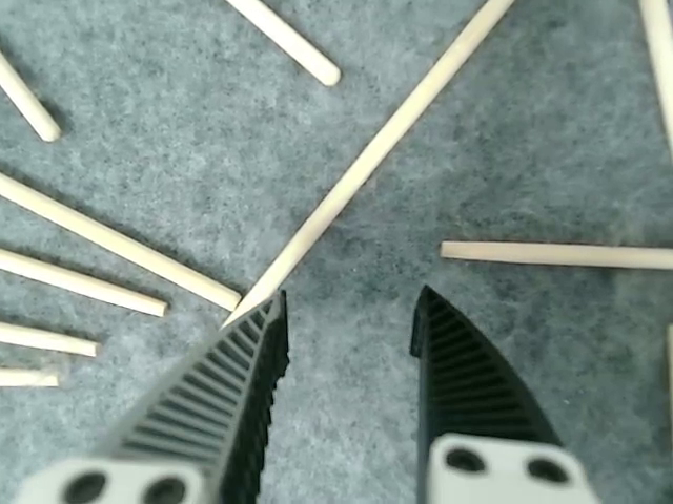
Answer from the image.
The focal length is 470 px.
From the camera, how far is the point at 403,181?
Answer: 13.5 cm.
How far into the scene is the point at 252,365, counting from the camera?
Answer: 9.8 cm.
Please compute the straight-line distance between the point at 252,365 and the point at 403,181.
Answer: 6.8 cm.
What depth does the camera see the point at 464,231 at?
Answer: 13.6 cm.
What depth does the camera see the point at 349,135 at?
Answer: 13.5 cm.
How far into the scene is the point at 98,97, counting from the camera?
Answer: 13.8 cm.
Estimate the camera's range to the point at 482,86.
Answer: 13.0 cm.
